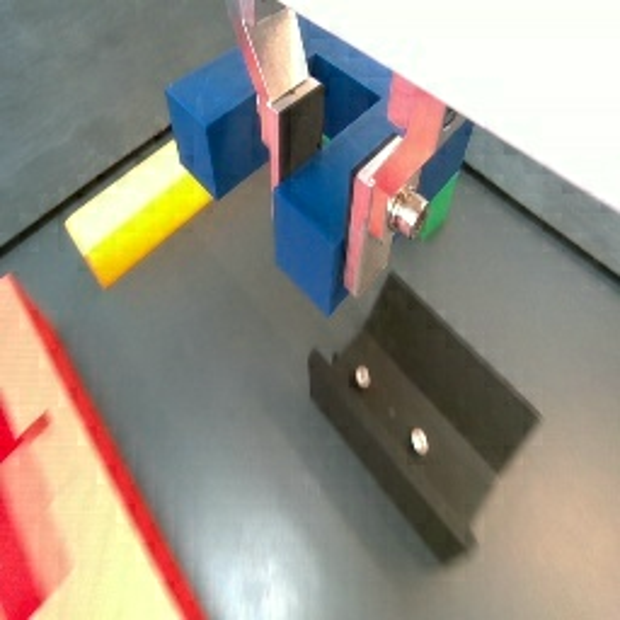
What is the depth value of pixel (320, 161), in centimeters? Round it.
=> 15 cm.
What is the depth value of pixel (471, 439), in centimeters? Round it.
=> 25 cm.
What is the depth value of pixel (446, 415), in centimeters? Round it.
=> 26 cm.
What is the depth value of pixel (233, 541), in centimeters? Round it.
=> 24 cm.
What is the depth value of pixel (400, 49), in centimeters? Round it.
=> 7 cm.
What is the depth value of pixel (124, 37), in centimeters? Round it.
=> 37 cm.
